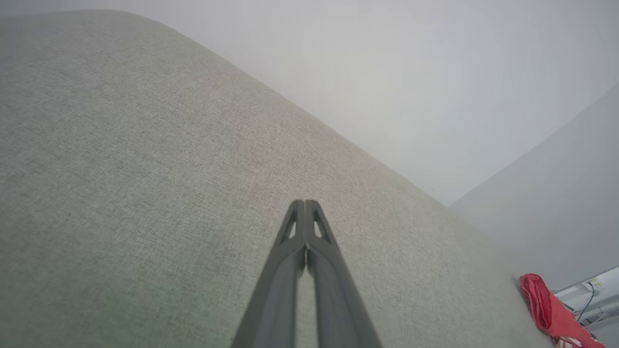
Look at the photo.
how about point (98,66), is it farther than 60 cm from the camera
No

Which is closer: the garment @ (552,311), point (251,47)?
The garment @ (552,311) is the nearer one.

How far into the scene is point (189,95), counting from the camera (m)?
Its depth is about 0.285 m.

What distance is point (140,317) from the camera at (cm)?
About 13.3 cm.

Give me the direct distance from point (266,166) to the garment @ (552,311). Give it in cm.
58.1 cm

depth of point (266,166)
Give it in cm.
Roughly 26.4 cm.

